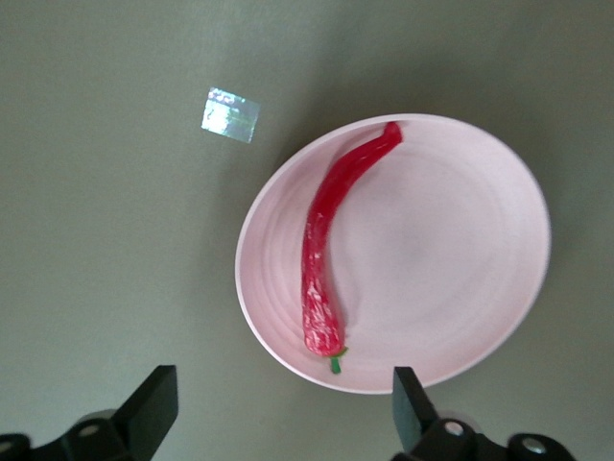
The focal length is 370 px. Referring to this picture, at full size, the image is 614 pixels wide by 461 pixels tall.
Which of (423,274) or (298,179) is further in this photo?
(423,274)

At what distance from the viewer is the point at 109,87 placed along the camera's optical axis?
0.21 metres

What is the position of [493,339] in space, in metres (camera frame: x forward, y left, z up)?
(0.259, -0.129, -0.073)

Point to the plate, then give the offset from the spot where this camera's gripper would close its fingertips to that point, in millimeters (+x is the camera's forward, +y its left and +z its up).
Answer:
[460, 241], offset (81, -110, 58)

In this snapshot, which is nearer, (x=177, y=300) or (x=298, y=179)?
(x=298, y=179)

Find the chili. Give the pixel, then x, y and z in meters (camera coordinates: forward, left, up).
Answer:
(320, 259), at (0.225, -0.007, -0.015)

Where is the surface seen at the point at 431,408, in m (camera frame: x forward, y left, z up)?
(0.118, -0.039, -0.055)

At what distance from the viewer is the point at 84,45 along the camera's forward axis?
0.20 m

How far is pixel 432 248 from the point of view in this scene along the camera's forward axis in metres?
0.25

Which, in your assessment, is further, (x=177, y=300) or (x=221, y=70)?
(x=177, y=300)

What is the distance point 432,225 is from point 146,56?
0.643ft

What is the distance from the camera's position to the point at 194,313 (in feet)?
0.88

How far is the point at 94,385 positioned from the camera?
29.2 cm

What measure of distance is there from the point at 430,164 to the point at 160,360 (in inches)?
9.49

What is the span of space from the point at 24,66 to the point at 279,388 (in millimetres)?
272

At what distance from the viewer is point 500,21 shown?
0.665 ft

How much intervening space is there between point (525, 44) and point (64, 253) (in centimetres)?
31.1

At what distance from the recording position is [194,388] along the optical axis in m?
0.30

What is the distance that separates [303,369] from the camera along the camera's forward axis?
0.26 metres
